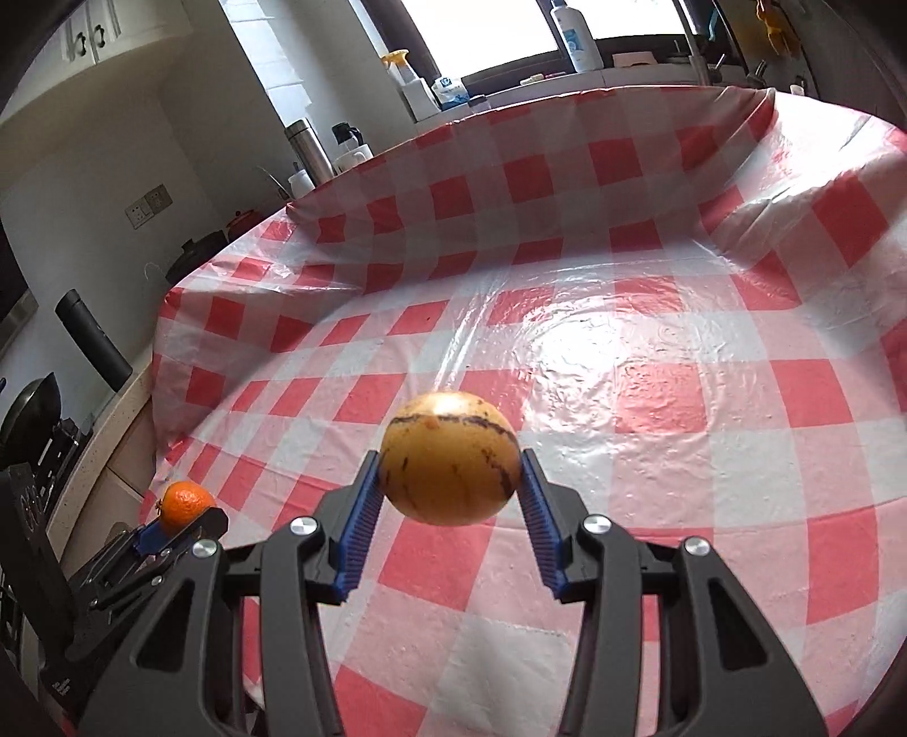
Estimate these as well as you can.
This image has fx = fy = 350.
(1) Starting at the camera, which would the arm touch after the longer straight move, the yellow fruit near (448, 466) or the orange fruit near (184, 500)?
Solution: the orange fruit
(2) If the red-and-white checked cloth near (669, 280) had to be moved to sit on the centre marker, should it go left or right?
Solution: left
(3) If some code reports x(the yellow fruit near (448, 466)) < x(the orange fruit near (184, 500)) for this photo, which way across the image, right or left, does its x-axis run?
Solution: left
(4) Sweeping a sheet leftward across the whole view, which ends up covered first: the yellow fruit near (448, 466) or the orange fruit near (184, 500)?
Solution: the yellow fruit
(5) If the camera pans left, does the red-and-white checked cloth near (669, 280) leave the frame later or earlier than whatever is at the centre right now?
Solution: earlier
